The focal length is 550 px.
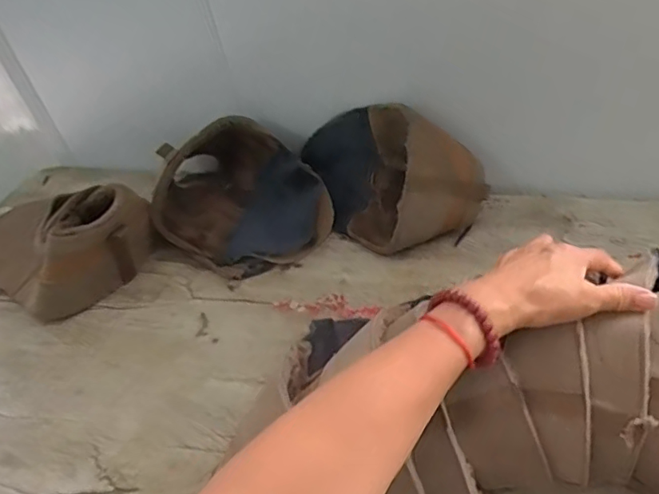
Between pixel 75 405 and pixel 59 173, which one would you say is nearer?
pixel 75 405

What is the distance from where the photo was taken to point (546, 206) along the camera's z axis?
2.381 feet

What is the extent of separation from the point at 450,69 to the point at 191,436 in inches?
21.59

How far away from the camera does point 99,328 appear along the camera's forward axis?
0.701 metres

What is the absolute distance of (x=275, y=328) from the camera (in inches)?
26.06

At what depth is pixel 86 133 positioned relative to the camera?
1.005m

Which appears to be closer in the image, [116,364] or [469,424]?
[469,424]

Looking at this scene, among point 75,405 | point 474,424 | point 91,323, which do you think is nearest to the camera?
point 474,424

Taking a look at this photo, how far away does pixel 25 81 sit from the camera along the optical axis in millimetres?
907

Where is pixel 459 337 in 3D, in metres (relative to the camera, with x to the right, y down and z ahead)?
(0.086, 0.059, 0.355)

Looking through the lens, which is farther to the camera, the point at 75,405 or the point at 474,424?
the point at 75,405

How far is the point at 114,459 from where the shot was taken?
0.573m

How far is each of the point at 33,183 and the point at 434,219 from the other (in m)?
0.666

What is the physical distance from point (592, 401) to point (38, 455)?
51.4 cm

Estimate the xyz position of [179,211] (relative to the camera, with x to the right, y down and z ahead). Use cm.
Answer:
(-19.7, -5.0, 79.0)

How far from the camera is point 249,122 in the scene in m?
0.772

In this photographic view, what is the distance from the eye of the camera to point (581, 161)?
2.439 feet

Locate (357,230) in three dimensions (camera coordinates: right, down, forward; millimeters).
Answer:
(40, -23, 726)

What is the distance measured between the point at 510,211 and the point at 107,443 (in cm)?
53.9

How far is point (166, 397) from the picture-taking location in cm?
60.5

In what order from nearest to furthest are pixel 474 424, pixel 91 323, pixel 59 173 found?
pixel 474 424, pixel 91 323, pixel 59 173

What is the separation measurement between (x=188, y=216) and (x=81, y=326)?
184mm

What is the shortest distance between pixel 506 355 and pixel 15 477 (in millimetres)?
473
